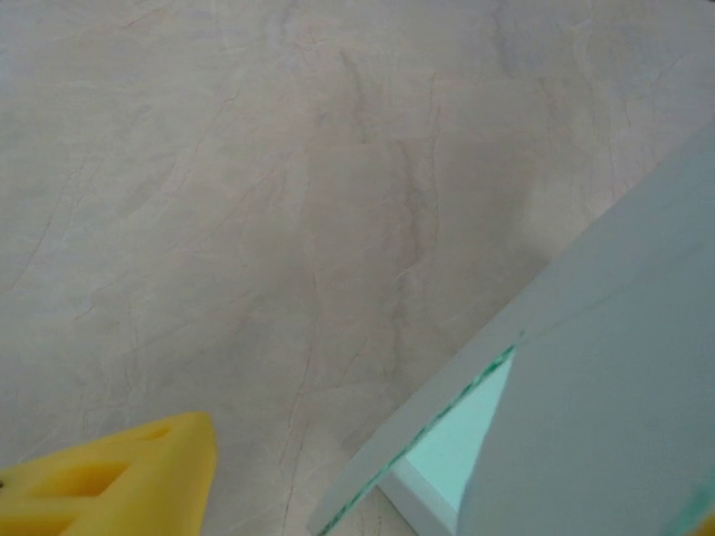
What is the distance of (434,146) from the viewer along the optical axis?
0.281m

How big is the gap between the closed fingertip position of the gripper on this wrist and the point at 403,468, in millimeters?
99

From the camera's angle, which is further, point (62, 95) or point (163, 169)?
point (62, 95)

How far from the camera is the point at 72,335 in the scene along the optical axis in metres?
0.196

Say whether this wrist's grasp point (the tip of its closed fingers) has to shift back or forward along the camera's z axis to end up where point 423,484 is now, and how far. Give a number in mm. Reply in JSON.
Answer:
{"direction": "forward", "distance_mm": 83}

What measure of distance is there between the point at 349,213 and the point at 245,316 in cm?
8.2

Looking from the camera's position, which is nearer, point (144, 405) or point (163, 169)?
point (144, 405)

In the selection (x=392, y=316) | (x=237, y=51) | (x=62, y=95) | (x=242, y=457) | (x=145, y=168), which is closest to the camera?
(x=242, y=457)

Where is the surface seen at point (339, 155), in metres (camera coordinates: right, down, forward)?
(-0.007, -0.070, 0.269)

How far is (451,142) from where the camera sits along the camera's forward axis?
0.932 feet

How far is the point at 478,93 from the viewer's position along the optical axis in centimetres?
31.3

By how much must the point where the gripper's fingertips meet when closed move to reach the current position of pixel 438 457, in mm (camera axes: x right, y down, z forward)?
(35, 43, 88)

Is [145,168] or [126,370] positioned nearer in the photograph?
[126,370]

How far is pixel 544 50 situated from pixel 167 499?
0.397 m

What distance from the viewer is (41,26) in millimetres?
305

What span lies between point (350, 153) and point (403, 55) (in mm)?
114

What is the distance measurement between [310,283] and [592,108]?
0.825ft

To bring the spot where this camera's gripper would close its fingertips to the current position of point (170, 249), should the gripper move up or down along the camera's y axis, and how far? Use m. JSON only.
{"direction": "up", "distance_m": 0.045}

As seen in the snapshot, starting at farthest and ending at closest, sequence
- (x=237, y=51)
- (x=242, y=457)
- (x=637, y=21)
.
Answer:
(x=637, y=21) → (x=237, y=51) → (x=242, y=457)

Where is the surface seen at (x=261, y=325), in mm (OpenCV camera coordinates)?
(-42, 27, 208)

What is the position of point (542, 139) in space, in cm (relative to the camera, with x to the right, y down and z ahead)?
(12.9, -8.8, 29.4)

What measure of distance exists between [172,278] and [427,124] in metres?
0.187

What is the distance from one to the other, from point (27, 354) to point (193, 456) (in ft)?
0.506

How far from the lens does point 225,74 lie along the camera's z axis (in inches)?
11.71

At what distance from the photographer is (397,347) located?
208 mm

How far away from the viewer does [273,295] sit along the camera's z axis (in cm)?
21.6

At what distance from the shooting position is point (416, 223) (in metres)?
0.247
